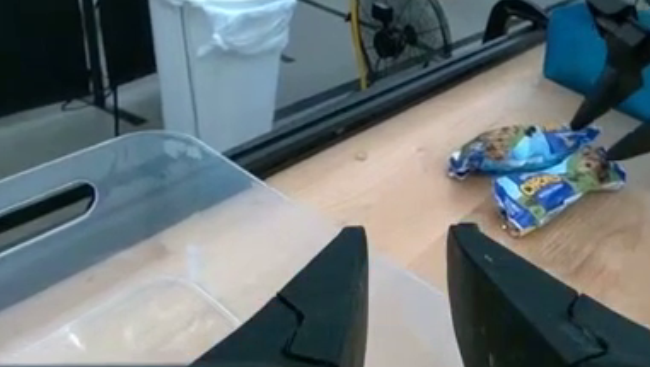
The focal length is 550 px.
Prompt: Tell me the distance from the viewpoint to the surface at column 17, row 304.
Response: 0.275 meters

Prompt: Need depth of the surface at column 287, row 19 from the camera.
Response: 1.590 meters

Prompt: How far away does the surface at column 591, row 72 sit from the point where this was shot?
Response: 0.521 meters

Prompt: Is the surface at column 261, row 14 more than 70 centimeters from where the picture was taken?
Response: Yep

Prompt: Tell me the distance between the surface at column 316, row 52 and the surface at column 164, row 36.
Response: 1.251 meters

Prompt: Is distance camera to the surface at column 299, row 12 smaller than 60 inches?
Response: Nope

